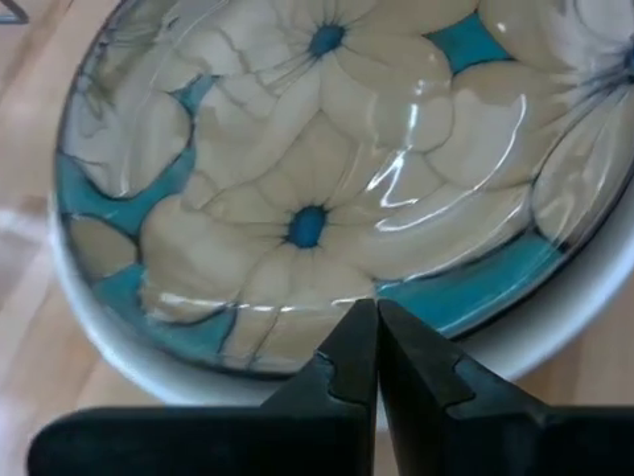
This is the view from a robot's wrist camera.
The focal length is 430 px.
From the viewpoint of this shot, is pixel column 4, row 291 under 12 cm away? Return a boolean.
False
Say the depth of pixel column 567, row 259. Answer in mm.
Roughly 104 mm from the viewpoint.
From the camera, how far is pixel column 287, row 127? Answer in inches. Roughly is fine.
Pixel column 287, row 127 sits about 6 in away.
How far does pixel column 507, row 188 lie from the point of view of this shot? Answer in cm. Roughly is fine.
Maybe 12 cm.
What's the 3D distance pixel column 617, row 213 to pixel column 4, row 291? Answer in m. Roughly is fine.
approx 0.24 m
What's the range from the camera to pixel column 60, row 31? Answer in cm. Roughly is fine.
That's 27 cm.
